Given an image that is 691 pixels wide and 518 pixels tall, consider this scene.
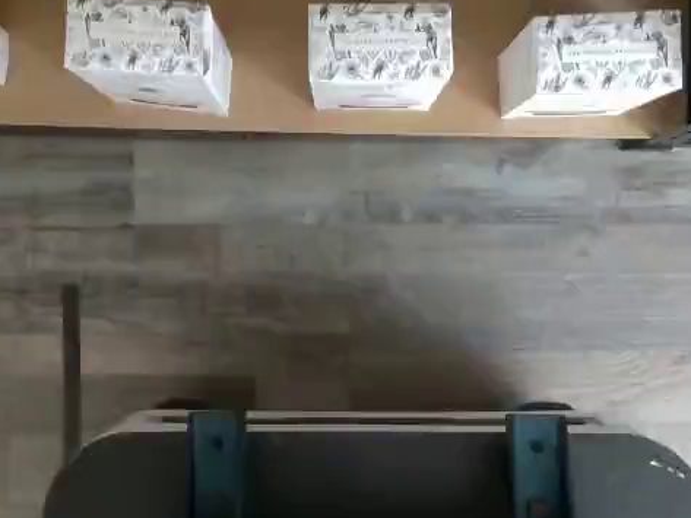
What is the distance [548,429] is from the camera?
2.141ft

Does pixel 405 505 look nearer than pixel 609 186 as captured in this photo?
Yes

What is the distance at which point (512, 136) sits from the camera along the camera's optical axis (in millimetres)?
948

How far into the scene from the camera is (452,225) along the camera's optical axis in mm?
1006

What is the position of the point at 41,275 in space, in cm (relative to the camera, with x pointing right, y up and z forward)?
(-35.0, -1.9, 100.7)

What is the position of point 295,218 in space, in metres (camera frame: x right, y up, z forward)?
(-0.057, 0.047, 1.007)

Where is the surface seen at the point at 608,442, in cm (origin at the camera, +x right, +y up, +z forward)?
(20.0, -14.0, 68.4)

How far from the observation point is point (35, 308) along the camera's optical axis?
100.7 centimetres

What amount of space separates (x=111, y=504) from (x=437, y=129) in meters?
0.503

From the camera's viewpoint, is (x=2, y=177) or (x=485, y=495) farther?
(x=2, y=177)

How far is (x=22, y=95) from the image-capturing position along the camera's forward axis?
0.932m

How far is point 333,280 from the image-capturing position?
1007 millimetres

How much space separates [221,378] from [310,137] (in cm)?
29.5

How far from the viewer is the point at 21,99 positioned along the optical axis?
93.2cm

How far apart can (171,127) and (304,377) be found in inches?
12.53

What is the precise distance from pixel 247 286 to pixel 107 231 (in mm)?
174

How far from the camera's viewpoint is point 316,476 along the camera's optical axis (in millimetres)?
678

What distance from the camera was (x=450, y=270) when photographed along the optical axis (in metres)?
1.007

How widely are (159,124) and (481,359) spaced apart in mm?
444

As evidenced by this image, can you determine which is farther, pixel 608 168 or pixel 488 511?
pixel 608 168

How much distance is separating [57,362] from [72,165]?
22.8cm
